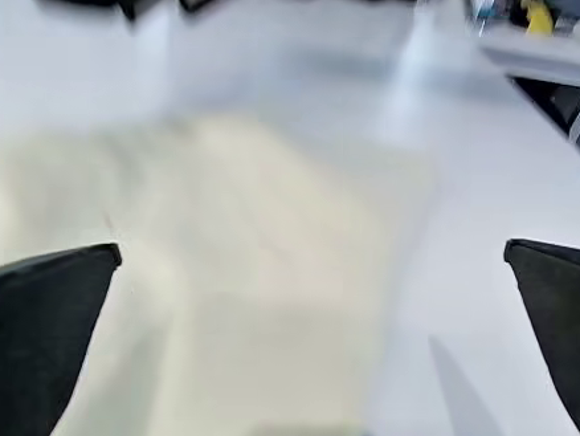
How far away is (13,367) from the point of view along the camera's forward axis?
0.238 feet

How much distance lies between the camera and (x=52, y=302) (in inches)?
3.27

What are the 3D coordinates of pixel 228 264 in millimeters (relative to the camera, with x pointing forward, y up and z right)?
(179, -20, -27)

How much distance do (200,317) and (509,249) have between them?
112mm

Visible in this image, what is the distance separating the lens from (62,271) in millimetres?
87

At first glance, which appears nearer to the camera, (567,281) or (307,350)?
(567,281)

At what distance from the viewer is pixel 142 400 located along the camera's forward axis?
13.2cm

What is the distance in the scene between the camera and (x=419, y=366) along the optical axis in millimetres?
142

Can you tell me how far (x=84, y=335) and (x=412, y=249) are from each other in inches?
5.83

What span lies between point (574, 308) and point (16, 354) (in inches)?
3.93

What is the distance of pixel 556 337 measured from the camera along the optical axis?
0.244ft

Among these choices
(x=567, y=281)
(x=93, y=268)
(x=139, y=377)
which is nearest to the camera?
(x=567, y=281)

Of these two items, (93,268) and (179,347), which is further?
(179,347)

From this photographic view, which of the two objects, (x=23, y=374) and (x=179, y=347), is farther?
(x=179, y=347)

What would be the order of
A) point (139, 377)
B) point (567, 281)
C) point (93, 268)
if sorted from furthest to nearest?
point (139, 377)
point (93, 268)
point (567, 281)

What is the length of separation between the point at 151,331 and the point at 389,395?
0.292 feet

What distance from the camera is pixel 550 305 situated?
0.077 m

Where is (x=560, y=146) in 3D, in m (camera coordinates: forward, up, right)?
(0.337, 0.065, 0.242)

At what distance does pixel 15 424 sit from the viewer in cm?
7.3

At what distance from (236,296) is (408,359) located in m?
0.073

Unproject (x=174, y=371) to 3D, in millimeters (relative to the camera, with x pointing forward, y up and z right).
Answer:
(140, -53, -39)

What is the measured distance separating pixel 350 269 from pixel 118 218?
0.113 meters

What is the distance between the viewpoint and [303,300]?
0.163 m
